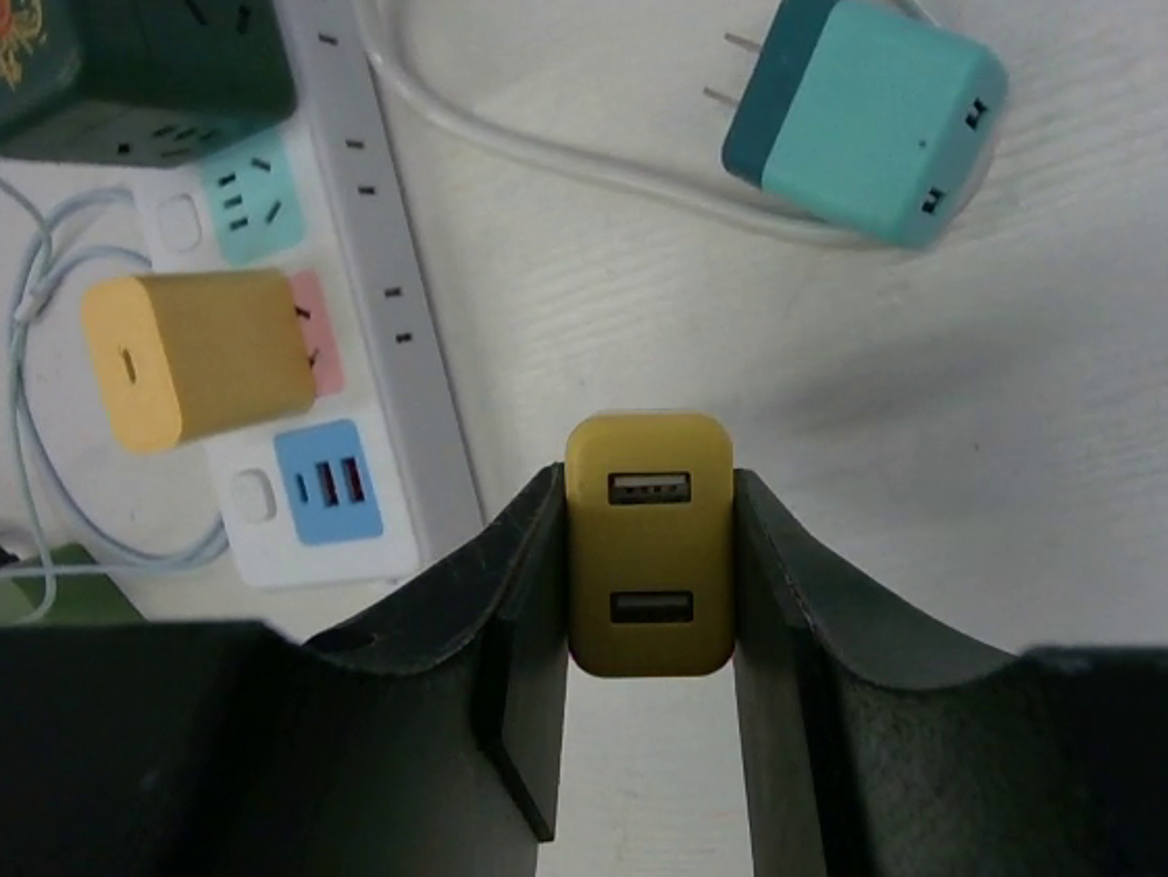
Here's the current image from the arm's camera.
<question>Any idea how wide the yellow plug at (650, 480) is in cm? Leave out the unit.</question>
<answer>2.4</answer>
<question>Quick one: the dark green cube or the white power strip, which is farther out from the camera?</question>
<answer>white power strip</answer>
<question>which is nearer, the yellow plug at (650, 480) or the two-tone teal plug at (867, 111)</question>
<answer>yellow plug</answer>
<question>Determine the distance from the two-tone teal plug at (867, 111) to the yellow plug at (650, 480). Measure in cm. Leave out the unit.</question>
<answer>8.7</answer>
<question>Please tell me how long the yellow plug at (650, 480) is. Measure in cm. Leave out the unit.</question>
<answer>4.0</answer>
